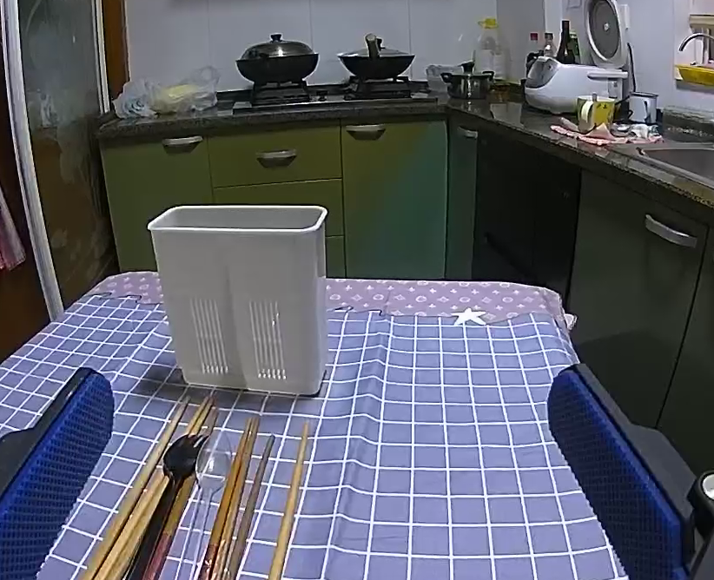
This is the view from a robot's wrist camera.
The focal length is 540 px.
Operator: Estimate how far from the lens the point at (x=403, y=79) is. Round it. Write numbers in words.
Robot: seven feet
Operator: ok so the point at (x=94, y=168) and the point at (x=357, y=42), which one is further away from the camera in this shot
Robot: the point at (x=357, y=42)
Operator: Is it more than 3 feet from the camera to the point at (x=529, y=436)?
Robot: no
Operator: Report the depth value at the point at (x=21, y=144). Round it. Write numbers in words.
Robot: four feet
Operator: How far away does the point at (x=491, y=208) sit from the point where this was shot? Round it. Write numbers in words.
Robot: five feet
